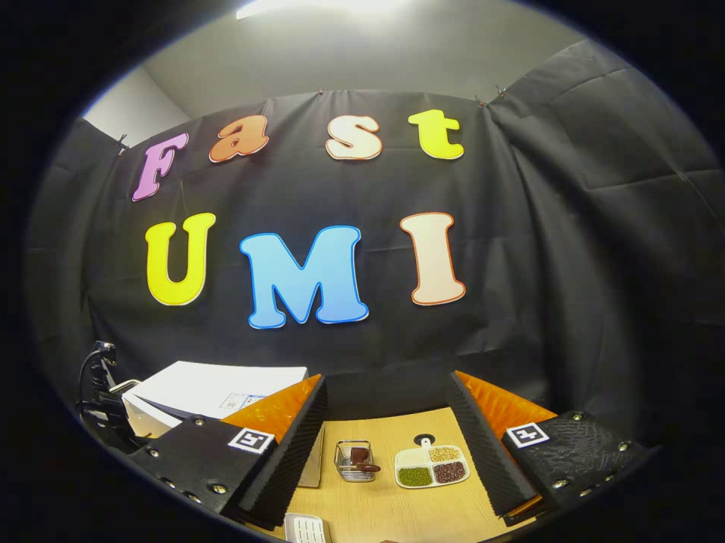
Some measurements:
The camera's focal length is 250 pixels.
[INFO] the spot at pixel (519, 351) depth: 0.643 meters.
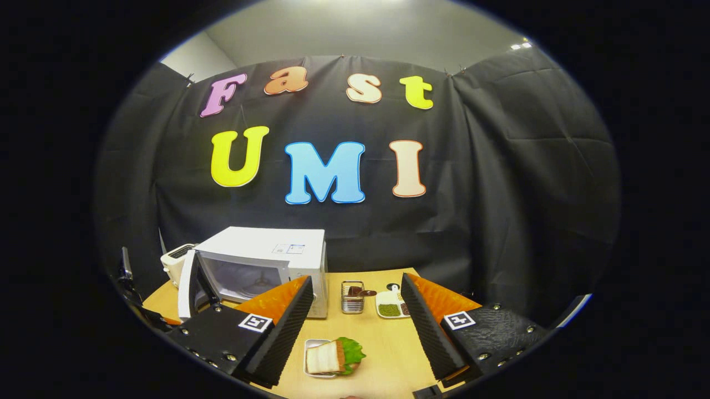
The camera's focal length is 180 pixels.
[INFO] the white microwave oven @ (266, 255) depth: 0.396 meters.
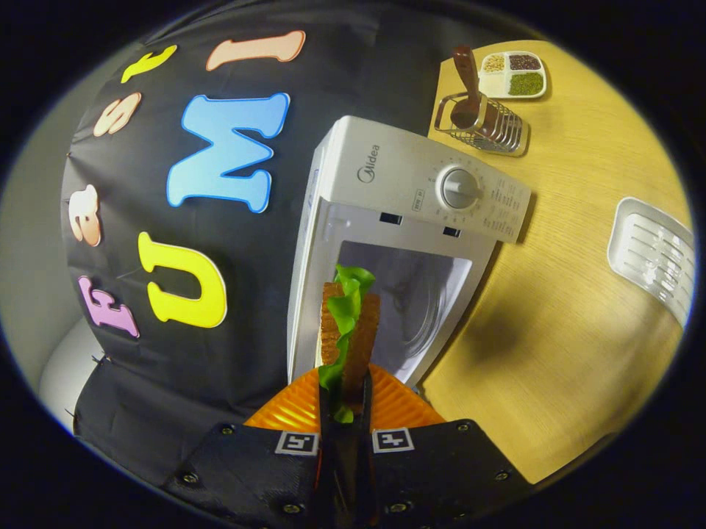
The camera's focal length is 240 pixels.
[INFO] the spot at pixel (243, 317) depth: 0.586 meters.
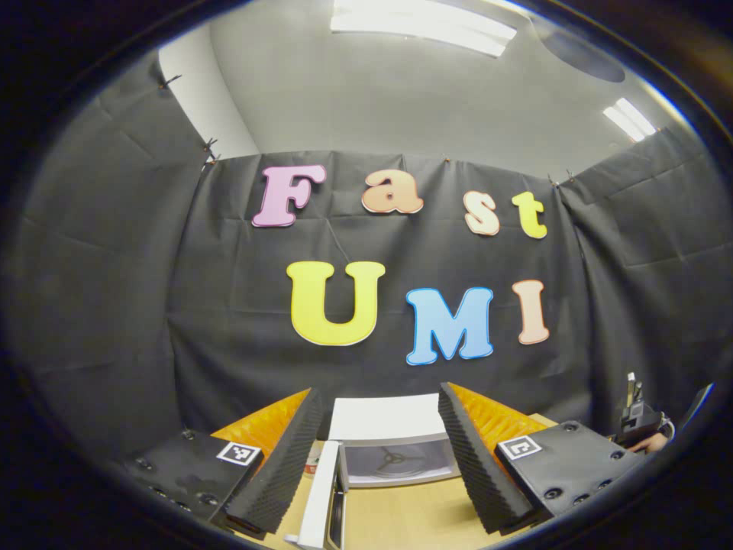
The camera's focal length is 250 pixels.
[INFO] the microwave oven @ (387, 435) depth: 0.424 meters.
